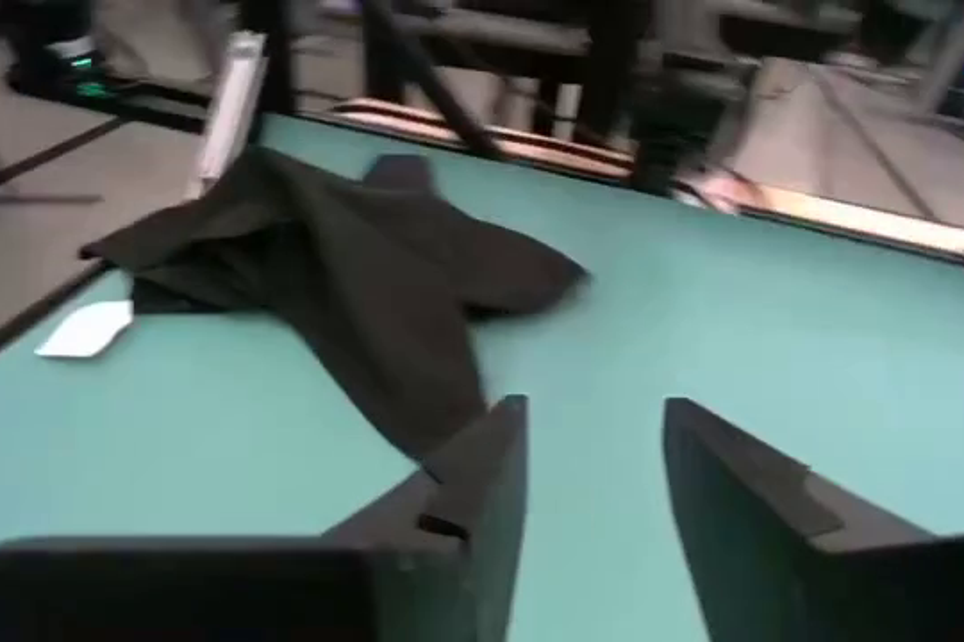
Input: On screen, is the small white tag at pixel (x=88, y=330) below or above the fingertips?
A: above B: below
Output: A: above
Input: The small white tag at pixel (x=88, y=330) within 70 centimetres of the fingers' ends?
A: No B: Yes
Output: B: Yes
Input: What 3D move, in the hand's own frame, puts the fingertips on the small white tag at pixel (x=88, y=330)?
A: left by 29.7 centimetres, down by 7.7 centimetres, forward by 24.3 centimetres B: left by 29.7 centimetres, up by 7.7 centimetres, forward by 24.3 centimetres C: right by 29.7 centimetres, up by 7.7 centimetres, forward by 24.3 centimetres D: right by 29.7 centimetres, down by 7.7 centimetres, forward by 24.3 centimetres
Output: A: left by 29.7 centimetres, down by 7.7 centimetres, forward by 24.3 centimetres
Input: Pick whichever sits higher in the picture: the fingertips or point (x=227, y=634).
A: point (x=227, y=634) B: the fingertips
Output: B: the fingertips
